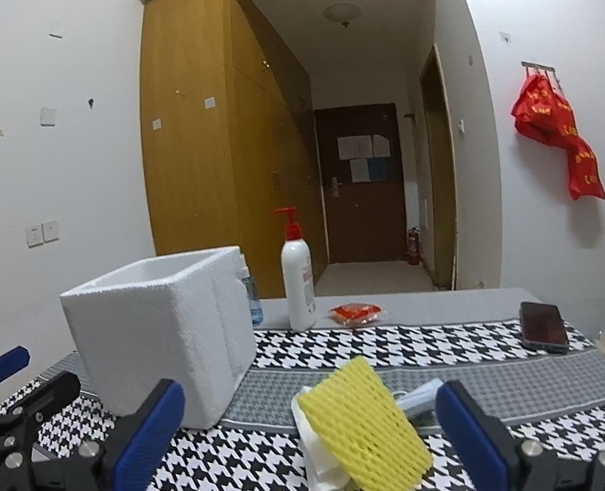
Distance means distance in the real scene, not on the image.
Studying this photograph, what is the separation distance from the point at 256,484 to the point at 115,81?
1.934 metres

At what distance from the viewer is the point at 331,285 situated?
10.661 feet

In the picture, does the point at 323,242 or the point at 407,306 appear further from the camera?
the point at 323,242

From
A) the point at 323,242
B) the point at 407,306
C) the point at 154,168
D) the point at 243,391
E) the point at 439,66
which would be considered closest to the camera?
the point at 243,391

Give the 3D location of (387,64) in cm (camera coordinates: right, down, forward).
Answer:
(103.8, -234.7, 340.0)

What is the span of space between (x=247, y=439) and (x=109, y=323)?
0.596ft

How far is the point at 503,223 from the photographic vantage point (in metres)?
1.191

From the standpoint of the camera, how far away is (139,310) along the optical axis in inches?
9.96

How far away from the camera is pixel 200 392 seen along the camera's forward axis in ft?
0.863

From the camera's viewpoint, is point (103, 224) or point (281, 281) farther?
point (281, 281)

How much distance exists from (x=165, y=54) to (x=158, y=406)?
2037 millimetres

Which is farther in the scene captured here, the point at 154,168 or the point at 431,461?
the point at 154,168

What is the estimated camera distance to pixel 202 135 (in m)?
1.546

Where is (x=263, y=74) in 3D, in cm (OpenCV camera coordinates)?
(-29.0, -127.7, 204.3)

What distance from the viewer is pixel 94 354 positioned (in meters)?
0.274

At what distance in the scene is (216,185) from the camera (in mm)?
1582

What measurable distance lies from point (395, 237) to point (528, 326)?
365.4 cm

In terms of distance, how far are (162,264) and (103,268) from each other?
1193 millimetres

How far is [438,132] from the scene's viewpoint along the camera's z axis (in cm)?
252.3

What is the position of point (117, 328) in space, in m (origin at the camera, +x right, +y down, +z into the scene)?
(-0.184, 0.075, 0.261)

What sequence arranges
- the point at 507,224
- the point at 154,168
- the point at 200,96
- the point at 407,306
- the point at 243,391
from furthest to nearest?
1. the point at 154,168
2. the point at 200,96
3. the point at 507,224
4. the point at 407,306
5. the point at 243,391

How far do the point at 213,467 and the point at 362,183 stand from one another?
3.898 meters

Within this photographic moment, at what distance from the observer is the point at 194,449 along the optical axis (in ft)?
0.801
